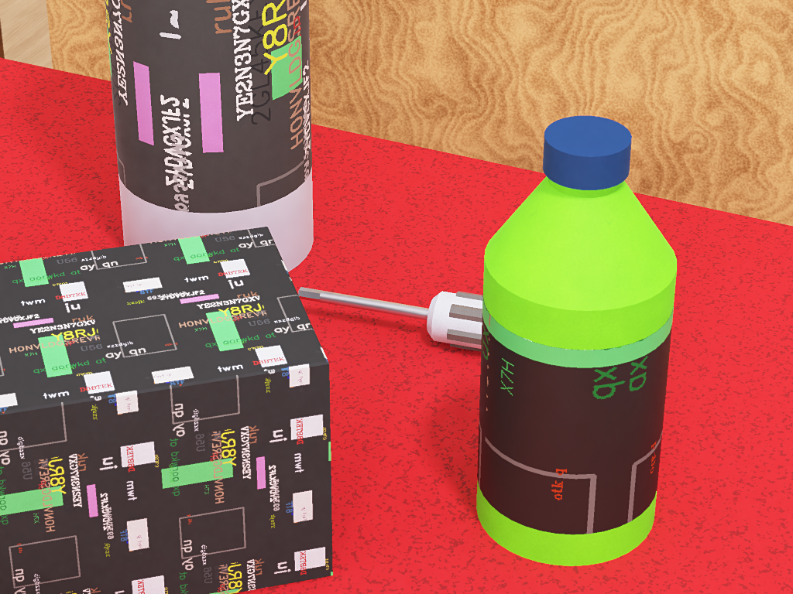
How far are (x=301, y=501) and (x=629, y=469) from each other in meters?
0.12

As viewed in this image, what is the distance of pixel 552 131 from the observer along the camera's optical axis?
0.71 metres

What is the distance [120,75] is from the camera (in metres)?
0.90

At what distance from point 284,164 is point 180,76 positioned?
0.07 metres

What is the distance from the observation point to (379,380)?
0.87m

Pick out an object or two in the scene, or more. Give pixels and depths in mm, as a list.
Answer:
- bottle [575,357]: 720 mm

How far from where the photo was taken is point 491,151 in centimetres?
125.9

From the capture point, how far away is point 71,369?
27.90 inches

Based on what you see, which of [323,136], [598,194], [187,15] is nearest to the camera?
[598,194]

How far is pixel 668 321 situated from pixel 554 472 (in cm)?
6.9

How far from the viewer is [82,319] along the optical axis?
73.5cm

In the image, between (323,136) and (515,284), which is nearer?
(515,284)

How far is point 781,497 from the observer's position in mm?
806

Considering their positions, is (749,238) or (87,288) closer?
(87,288)

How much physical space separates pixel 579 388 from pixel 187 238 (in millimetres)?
162

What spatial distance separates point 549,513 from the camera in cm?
75.9

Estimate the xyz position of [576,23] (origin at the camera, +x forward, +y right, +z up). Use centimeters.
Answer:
(119.1, 10.3, 15.7)

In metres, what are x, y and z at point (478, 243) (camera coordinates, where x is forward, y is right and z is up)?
(0.966, 0.038, 0.025)
